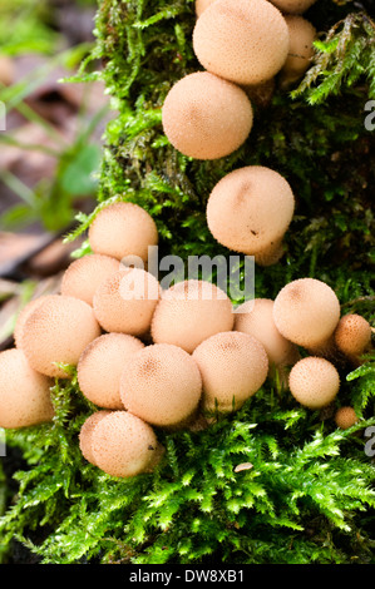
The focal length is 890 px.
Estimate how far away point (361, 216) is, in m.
0.31
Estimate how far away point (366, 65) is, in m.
0.29
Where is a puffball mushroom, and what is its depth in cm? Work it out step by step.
Position in the image: (251, 212)
Edges: (247, 166), (257, 262)
Apparent size = √((257 - 247)² + (262 - 166)²) = 97 px
Real size ≈ 3.0 cm
Distance = focal length · real size / apparent size = 890 · 3.0 / 97 = 27.5 cm
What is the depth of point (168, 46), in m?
0.31
